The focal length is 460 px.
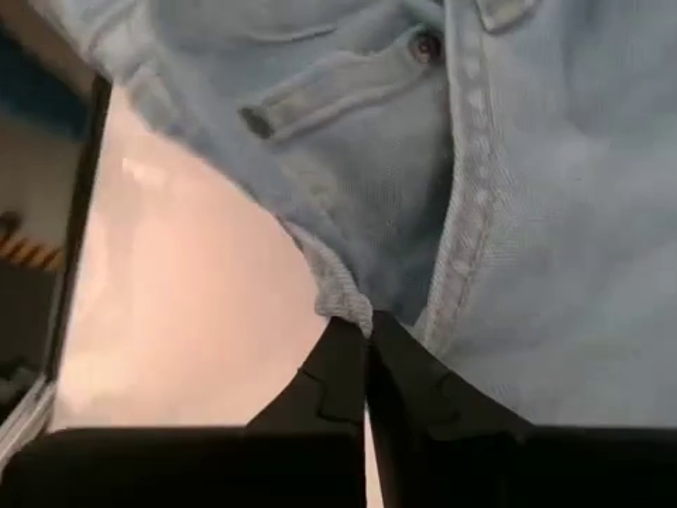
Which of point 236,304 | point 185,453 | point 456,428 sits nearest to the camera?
point 185,453

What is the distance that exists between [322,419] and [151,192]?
0.342m

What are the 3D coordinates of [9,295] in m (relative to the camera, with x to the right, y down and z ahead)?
(-1.081, 0.137, 1.434)

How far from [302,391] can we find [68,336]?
15.46 inches

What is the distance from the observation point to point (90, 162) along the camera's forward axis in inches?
14.46

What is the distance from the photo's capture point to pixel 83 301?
1.236ft

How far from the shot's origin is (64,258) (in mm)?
378

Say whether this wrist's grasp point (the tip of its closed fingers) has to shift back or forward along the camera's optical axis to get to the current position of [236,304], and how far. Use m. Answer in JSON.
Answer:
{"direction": "forward", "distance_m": 0.240}

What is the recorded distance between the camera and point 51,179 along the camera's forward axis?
1.374m

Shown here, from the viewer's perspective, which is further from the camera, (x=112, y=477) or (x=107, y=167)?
(x=107, y=167)

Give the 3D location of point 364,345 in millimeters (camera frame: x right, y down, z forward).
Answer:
(5, 17, 85)

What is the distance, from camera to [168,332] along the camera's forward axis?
36.2 cm

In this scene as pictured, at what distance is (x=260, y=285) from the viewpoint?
34.5 cm

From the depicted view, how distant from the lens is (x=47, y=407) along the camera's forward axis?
1.250ft

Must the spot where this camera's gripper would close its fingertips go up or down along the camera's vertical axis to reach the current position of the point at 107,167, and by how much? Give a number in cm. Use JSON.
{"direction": "up", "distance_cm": 9.0}

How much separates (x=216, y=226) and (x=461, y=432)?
0.316 metres

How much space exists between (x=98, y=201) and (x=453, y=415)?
382 millimetres

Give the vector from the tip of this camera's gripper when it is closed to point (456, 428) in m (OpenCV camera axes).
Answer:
(0.009, 0.003, -0.052)

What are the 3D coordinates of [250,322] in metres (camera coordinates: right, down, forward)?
(-0.068, 0.053, 0.348)

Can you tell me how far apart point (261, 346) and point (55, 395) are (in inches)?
7.93

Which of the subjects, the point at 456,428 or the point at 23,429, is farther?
the point at 23,429

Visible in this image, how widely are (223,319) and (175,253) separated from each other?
0.066 metres

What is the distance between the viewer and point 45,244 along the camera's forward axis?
4.559ft

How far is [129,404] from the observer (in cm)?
37.3

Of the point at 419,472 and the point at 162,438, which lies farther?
the point at 419,472

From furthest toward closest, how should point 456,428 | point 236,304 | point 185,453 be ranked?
point 236,304 → point 456,428 → point 185,453

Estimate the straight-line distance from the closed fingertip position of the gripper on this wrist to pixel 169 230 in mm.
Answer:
288
